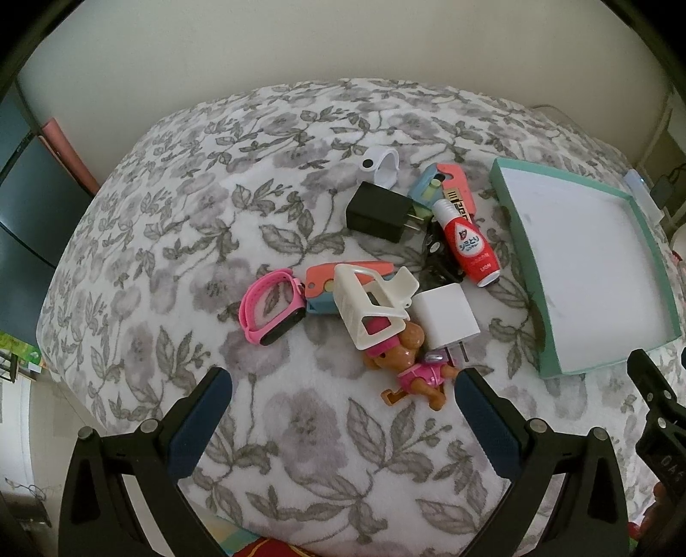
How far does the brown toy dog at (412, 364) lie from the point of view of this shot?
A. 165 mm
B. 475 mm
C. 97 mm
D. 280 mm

A

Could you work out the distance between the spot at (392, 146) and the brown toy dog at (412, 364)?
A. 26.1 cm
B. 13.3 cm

A

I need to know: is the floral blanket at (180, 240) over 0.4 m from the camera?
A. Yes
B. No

B

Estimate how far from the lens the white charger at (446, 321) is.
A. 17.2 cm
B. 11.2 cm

A

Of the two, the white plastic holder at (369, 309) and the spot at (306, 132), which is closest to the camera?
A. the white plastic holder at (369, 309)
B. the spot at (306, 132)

A

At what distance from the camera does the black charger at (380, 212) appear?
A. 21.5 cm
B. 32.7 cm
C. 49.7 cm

A

